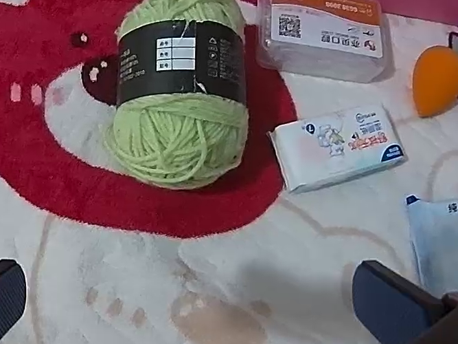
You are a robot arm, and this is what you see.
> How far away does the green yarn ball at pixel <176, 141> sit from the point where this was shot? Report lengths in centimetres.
26.1 centimetres.
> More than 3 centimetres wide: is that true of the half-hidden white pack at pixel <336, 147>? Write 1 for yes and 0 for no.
1
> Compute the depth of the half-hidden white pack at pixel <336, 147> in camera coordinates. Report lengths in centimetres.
31.0 centimetres.
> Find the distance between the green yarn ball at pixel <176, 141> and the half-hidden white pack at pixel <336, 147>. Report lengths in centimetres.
11.0 centimetres.
